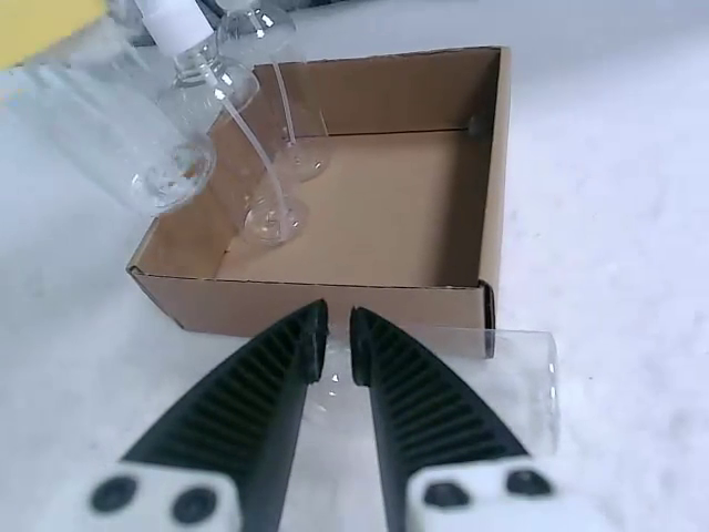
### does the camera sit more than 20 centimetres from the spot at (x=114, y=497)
nope

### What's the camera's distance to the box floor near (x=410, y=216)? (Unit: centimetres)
~29.2 centimetres

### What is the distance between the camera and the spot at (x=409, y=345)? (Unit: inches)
~4.8 inches

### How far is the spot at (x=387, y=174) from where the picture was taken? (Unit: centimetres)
~32.1 centimetres

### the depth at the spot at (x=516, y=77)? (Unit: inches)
~14.8 inches

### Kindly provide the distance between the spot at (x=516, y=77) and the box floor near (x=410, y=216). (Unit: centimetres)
~16.5 centimetres

